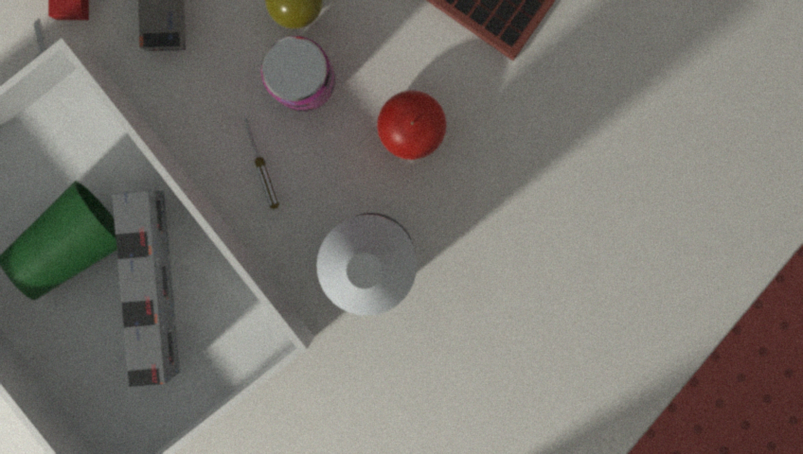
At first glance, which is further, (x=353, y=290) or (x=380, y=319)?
(x=380, y=319)

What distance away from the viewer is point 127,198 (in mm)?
1358

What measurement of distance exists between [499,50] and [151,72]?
1.194ft

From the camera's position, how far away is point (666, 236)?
145.1 centimetres

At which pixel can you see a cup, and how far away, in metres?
[60, 243], 1.372 metres

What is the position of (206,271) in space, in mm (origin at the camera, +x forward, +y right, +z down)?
(1449, -203, 47)

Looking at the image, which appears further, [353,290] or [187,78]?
[187,78]

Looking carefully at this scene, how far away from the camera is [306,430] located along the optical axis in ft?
4.778

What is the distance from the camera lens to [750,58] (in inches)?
56.97

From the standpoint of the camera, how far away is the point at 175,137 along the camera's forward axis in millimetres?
1449

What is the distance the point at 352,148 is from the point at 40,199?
33.0 centimetres

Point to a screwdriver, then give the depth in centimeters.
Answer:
[264, 175], 143.9 centimeters

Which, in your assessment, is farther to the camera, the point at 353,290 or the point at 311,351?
the point at 311,351

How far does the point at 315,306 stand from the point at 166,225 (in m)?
0.177

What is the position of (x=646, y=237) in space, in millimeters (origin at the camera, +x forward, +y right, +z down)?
(1452, 256, 11)

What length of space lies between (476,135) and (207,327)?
34.6 cm

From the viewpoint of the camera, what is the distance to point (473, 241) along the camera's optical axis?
1.452m

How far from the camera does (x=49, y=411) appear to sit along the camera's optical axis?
4.608 feet

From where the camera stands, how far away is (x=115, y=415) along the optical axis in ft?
4.767
